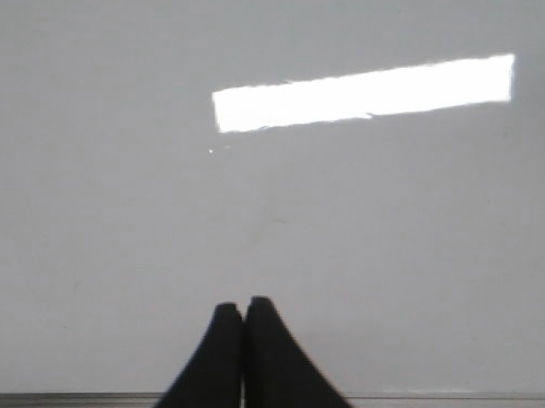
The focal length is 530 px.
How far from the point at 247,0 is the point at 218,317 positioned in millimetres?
266

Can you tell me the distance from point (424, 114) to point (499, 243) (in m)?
0.078

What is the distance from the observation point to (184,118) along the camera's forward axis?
0.310m

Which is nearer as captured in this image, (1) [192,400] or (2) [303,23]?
(1) [192,400]

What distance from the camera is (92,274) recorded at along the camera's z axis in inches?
11.54

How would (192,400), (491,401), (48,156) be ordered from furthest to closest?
(48,156) → (491,401) → (192,400)

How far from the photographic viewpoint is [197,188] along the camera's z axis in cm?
29.8

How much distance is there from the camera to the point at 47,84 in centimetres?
32.6

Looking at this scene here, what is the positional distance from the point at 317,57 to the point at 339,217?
0.314 feet

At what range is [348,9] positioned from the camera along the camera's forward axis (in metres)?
0.317

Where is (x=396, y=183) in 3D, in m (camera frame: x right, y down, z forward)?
(0.066, -0.011, 0.287)

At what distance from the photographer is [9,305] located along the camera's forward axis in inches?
11.58

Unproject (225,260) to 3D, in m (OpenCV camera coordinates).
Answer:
(-0.025, 0.031, 0.287)

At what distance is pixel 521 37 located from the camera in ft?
0.989

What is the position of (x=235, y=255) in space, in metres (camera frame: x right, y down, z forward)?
(-0.020, 0.028, 0.287)

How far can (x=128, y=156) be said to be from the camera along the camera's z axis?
30.8 centimetres

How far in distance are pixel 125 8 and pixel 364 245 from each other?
209mm

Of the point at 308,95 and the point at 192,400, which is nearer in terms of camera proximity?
the point at 192,400

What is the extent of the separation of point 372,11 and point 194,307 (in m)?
0.197

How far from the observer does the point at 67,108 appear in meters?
0.321

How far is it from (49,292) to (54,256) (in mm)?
20

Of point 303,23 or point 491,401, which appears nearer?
point 491,401

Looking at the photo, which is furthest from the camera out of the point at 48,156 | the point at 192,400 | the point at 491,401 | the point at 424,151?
the point at 48,156
